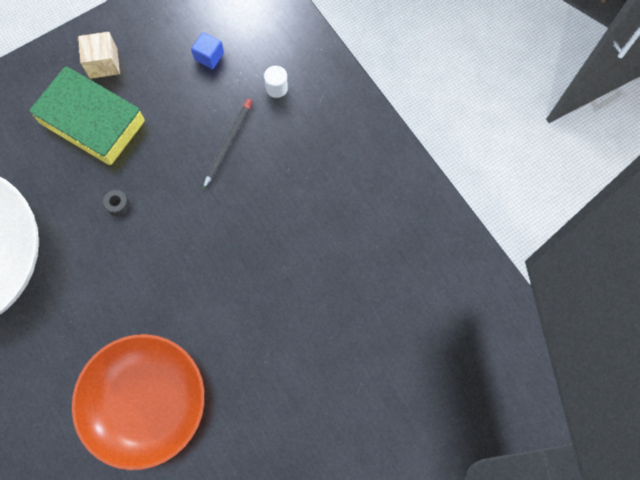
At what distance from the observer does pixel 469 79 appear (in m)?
1.789

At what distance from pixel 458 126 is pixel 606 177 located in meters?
0.385

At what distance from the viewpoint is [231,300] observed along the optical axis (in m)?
0.794

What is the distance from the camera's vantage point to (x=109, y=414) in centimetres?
75.2

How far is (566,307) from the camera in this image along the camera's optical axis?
58.9cm

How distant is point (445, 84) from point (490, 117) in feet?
0.474

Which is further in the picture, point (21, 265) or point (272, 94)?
point (272, 94)

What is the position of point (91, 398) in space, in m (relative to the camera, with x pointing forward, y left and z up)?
(0.746, 0.247, -0.171)

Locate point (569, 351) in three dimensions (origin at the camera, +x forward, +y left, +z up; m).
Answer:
(0.598, -0.216, -0.097)

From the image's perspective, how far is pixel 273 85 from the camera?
84.2 cm

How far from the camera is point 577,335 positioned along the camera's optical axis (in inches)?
22.66

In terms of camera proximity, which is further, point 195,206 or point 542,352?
point 195,206

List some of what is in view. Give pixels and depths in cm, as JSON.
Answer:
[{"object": "pen", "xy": [228, 141], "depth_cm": 84.3}, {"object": "bowl", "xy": [138, 402], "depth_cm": 75.7}]

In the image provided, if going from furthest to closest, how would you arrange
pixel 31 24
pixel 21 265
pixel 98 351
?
pixel 31 24, pixel 21 265, pixel 98 351

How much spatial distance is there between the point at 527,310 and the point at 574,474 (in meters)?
0.181

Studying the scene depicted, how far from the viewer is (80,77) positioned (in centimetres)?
84.3

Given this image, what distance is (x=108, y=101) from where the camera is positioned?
834mm

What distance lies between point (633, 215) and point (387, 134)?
0.437m
